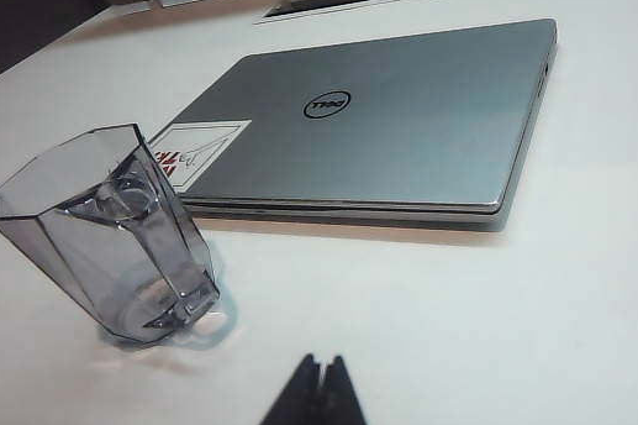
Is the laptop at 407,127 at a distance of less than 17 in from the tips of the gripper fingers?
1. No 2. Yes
2
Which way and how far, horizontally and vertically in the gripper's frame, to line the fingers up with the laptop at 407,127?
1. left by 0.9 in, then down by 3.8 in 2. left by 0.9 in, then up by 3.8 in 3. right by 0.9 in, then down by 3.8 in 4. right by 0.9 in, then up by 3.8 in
3
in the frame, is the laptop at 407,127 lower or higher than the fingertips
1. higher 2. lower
1
